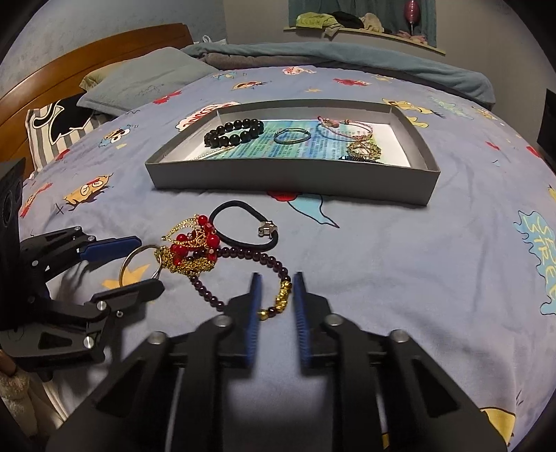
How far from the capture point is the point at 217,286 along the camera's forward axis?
4.93 inches

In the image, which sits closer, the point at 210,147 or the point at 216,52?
the point at 210,147

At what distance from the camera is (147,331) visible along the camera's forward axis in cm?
10.5

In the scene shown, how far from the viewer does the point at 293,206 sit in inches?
6.71

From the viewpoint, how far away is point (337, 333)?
0.232 ft

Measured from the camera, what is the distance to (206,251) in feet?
0.46

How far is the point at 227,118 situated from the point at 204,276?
29.8 cm

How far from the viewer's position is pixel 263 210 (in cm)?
16.9

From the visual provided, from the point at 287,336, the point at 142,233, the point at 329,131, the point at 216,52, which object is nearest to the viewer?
the point at 287,336

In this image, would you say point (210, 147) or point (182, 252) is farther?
point (210, 147)

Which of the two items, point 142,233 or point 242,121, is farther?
point 242,121

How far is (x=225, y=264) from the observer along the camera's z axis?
0.447 ft

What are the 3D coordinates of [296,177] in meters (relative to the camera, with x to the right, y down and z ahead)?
(0.015, -0.039, 0.171)

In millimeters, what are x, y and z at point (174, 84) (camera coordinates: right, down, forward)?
(-451, -625, 712)

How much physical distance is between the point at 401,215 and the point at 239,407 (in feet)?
0.55

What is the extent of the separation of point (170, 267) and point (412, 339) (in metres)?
0.15

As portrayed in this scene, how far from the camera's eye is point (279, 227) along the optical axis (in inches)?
6.11

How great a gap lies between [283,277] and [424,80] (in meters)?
1.14

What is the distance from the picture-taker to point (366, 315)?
0.327 feet

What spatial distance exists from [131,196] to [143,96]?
0.67m

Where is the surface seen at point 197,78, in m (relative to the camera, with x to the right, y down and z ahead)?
(-0.395, -0.728, 0.822)

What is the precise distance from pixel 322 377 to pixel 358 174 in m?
0.14

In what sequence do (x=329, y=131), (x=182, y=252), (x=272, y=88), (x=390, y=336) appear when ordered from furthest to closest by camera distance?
(x=272, y=88)
(x=329, y=131)
(x=182, y=252)
(x=390, y=336)
